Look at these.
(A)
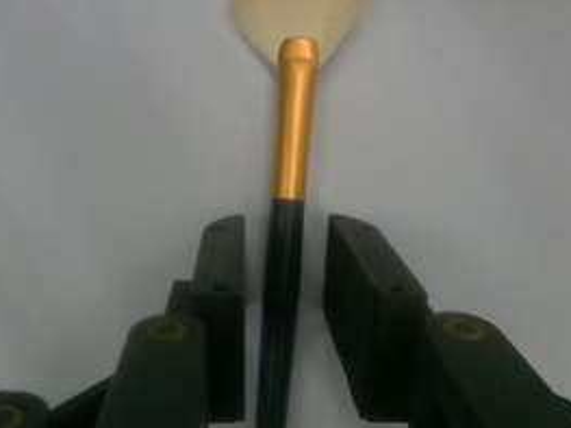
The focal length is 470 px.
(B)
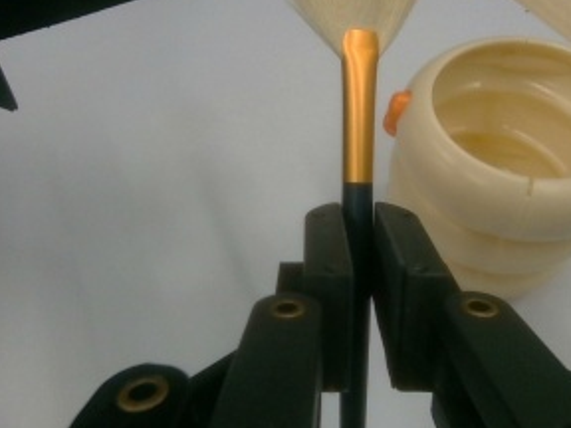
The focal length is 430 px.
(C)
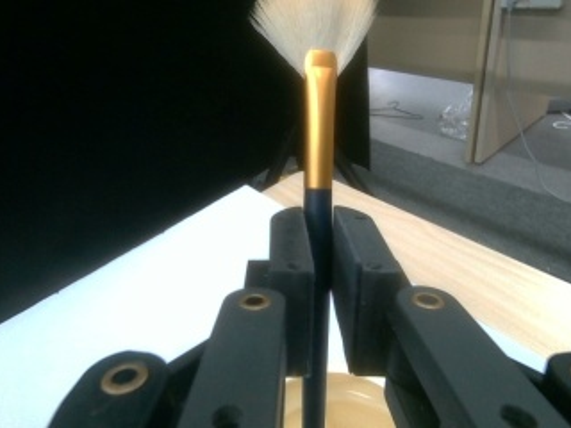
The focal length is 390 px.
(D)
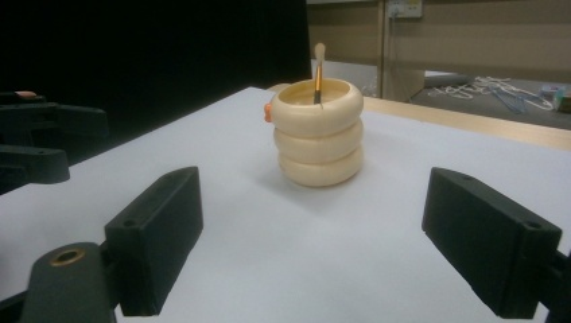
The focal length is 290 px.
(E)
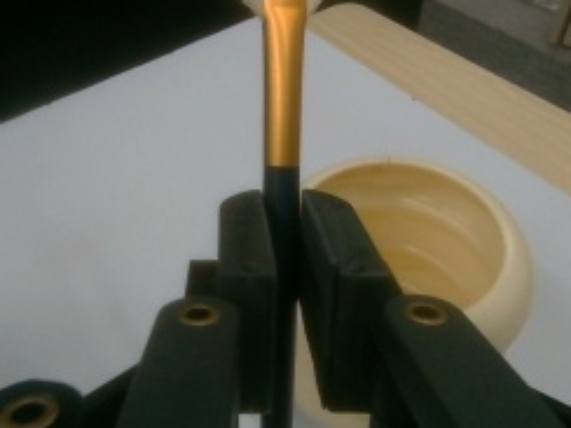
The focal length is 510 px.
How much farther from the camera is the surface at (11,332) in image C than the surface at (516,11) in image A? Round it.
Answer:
25 centimetres.
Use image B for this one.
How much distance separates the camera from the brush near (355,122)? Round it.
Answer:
8 centimetres.
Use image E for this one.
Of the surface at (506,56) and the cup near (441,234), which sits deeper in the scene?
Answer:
The surface at (506,56).
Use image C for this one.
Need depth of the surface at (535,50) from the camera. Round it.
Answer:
133 centimetres.
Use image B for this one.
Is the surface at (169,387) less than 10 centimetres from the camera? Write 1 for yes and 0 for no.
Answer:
1
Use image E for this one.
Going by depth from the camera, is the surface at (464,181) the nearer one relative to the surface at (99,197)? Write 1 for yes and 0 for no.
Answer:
1
